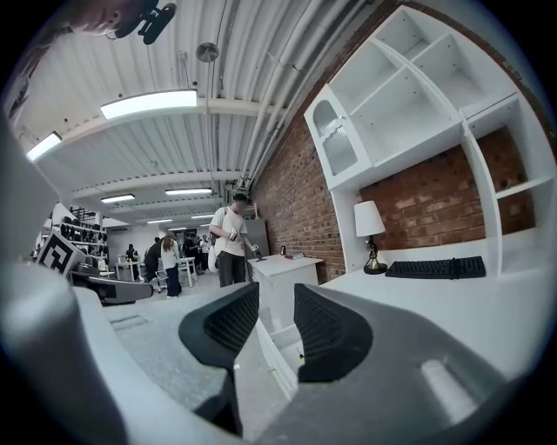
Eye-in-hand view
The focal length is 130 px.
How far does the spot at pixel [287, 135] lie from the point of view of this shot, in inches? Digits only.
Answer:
65.8
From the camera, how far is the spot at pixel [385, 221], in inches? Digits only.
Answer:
27.9
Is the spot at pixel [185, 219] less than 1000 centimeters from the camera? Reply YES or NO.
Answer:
YES.
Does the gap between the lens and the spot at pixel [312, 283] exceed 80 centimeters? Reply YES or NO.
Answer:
YES.
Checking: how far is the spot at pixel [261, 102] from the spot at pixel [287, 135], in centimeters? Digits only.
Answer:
61.5
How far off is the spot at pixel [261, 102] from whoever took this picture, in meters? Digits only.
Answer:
1.465
